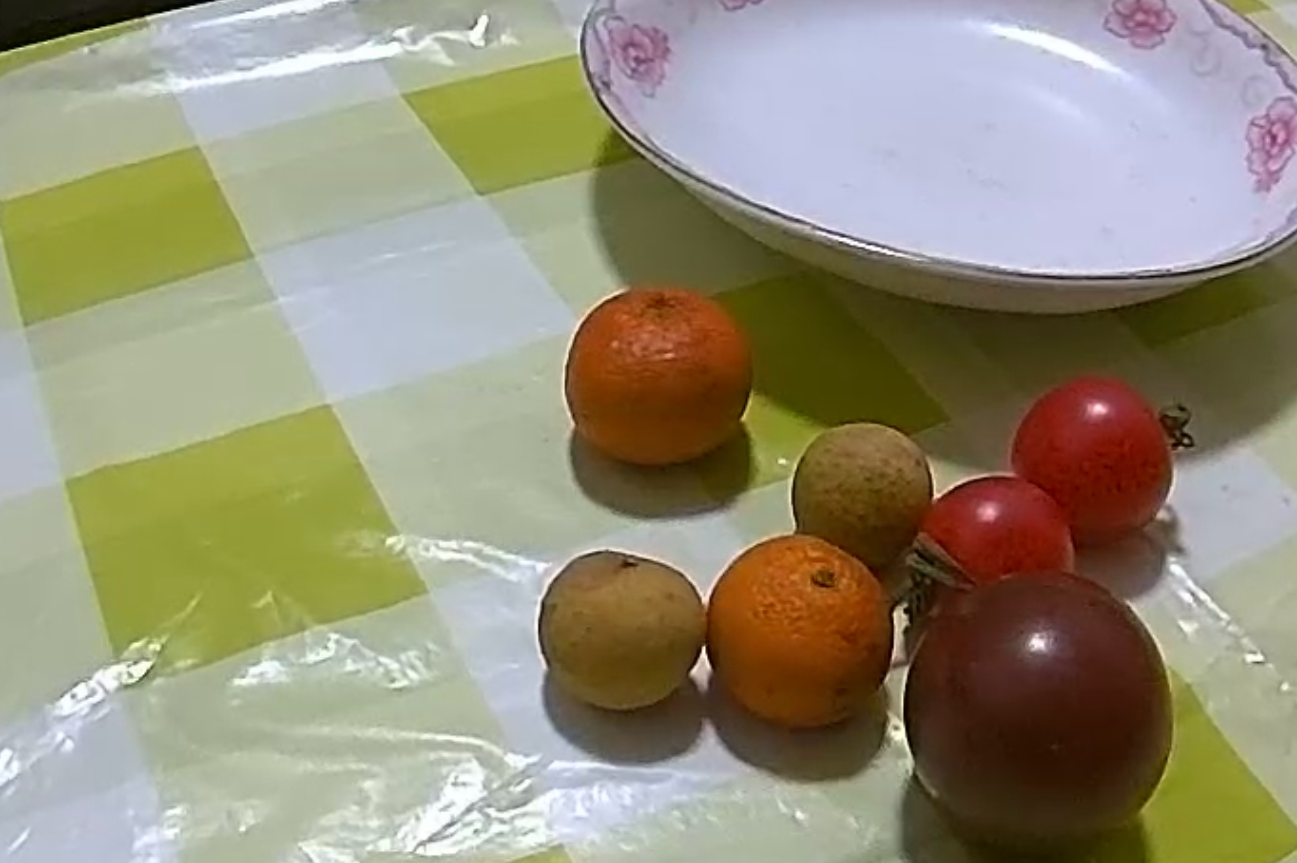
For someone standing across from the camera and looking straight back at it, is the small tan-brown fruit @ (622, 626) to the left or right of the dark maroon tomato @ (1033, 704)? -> right
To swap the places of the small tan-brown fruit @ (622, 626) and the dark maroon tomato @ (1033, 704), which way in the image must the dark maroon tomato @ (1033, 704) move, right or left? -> left
